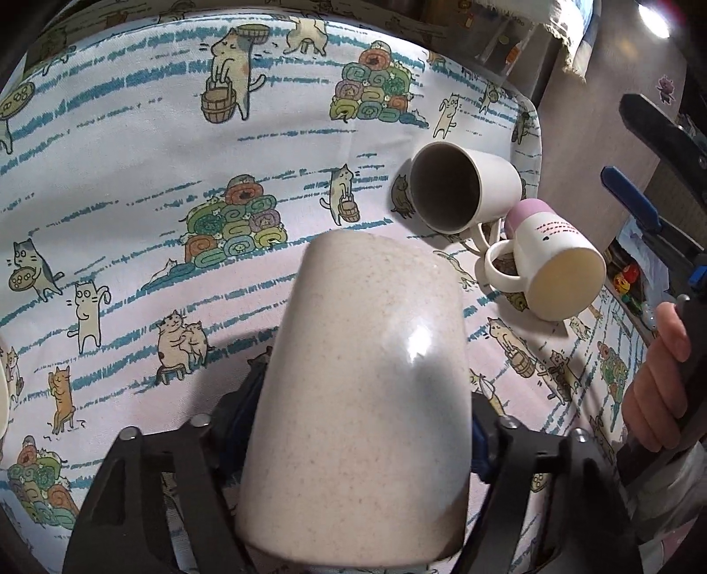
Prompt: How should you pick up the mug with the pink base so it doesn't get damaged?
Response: Grip gently, avoid knocking the handle

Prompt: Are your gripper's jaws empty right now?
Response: No, you have a cup between your jaws.

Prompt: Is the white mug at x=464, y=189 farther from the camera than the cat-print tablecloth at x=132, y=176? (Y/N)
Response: Y

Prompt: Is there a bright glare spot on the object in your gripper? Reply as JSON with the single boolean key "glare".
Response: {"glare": true}

